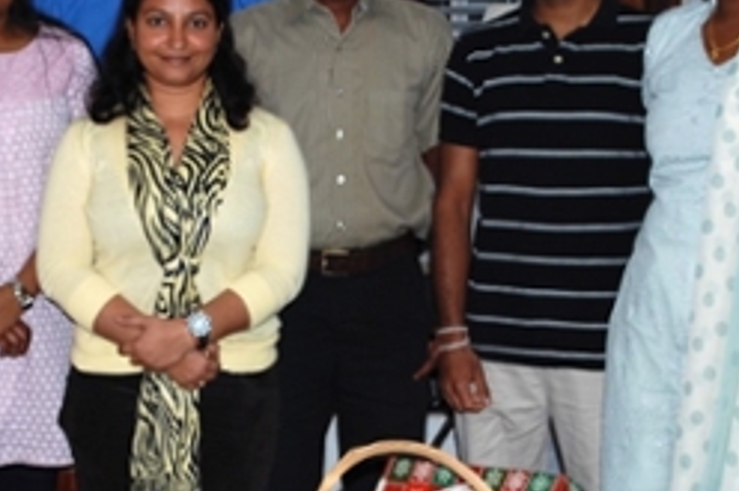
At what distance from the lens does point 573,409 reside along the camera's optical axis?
3.23 m

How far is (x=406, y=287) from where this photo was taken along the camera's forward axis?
3.49m

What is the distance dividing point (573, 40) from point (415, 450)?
3.92 feet

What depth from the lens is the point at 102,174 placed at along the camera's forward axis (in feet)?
9.76

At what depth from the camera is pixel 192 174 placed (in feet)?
9.81

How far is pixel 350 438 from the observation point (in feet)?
11.5

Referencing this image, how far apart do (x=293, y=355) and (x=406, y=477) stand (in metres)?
1.04

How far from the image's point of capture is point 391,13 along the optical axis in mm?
3548

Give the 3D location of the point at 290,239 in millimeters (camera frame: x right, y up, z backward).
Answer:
(-126, 9, -3042)

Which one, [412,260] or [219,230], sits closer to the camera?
[219,230]

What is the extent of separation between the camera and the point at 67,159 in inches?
118

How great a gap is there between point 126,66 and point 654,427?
1.01 meters

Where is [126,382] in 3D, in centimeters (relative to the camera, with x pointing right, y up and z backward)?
(-38, -22, -302)

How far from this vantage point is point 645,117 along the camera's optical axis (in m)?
3.16

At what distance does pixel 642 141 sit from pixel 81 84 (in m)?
0.96

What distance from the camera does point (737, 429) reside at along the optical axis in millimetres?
2943

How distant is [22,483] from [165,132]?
0.74 meters

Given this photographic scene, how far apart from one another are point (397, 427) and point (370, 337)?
0.56 feet

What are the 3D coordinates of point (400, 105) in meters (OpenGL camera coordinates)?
(0.06, 0.25, -3.49)
